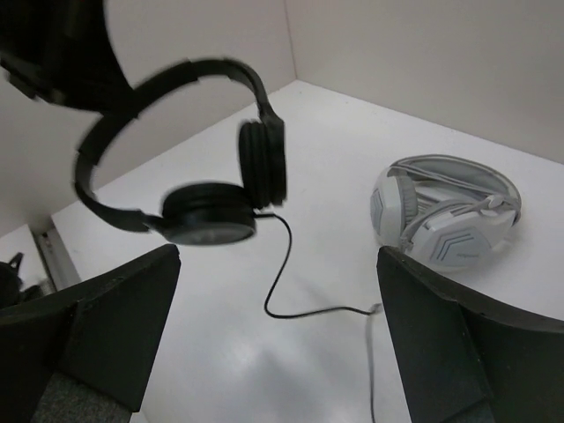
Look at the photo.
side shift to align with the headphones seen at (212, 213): 4.6cm left.
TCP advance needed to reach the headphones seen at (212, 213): 6.5cm.
